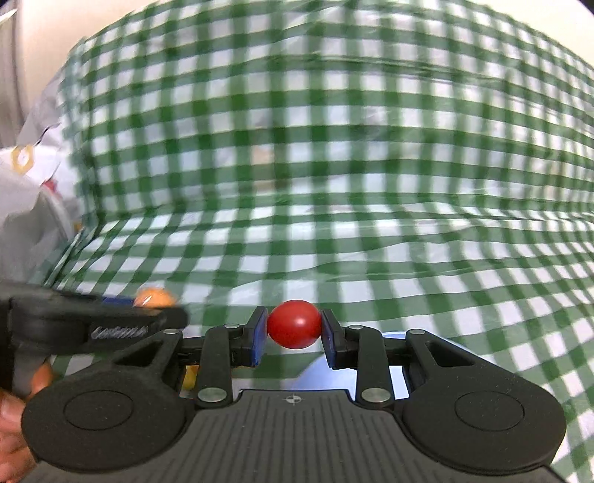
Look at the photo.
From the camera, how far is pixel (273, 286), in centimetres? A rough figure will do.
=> That's 31 centimetres.
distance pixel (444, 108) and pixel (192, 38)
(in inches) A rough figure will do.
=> Best guess: 17 inches.
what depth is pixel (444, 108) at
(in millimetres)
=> Estimated at 371 millimetres.
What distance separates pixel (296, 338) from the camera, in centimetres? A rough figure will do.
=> Depth: 13 centimetres.
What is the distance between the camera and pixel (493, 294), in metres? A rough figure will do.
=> Pixel (493, 294) sits about 0.27 metres away.
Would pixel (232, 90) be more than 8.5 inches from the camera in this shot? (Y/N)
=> Y
